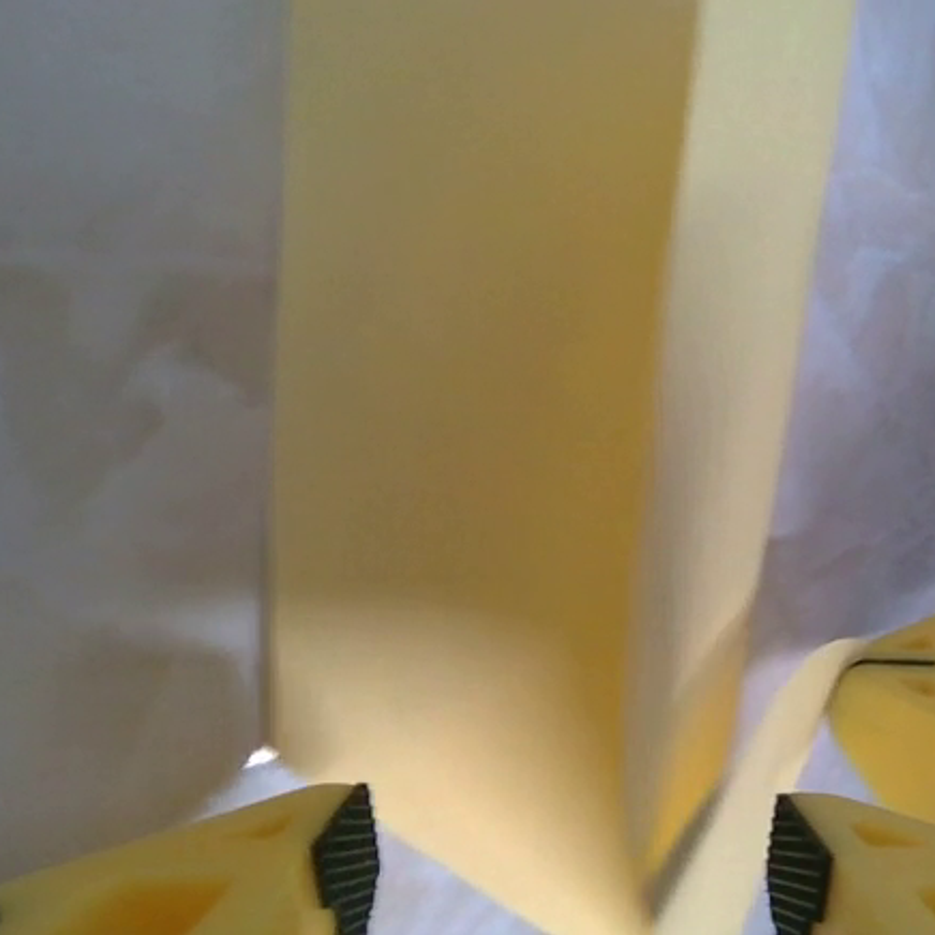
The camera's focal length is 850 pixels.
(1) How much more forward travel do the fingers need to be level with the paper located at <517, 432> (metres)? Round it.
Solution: 0.04 meters
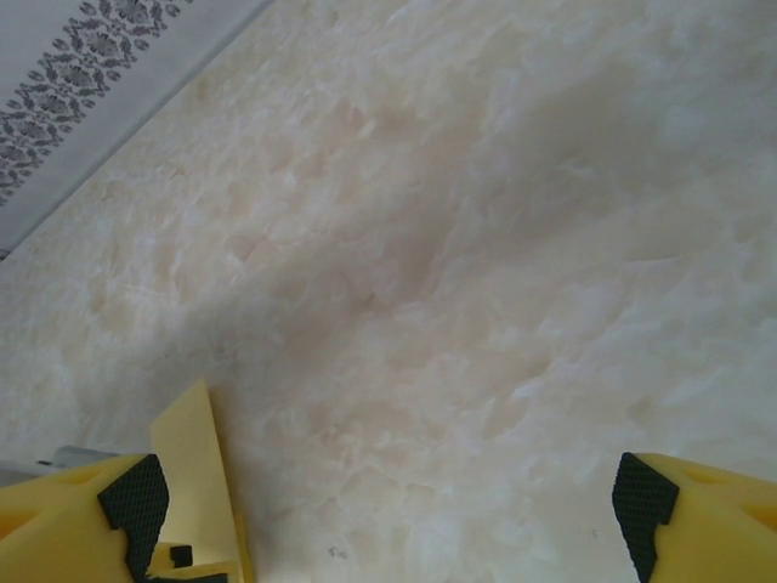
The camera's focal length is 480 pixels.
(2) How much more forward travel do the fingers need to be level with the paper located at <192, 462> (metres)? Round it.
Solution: 0.21 meters
